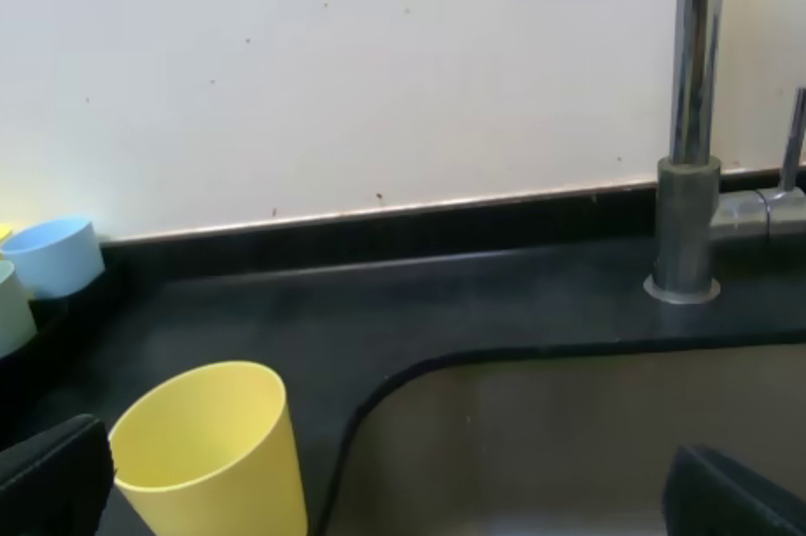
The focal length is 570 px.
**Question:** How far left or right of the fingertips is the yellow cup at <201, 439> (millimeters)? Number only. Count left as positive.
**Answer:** 92

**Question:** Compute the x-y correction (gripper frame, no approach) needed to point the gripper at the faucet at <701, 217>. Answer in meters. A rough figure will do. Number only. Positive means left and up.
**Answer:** [-0.20, -0.08]

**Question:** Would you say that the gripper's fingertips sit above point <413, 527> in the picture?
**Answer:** yes

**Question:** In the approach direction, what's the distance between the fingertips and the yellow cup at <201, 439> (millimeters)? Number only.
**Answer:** 127

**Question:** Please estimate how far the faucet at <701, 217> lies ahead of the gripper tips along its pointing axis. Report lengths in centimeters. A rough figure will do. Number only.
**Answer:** 27

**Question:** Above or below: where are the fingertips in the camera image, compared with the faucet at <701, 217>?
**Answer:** below

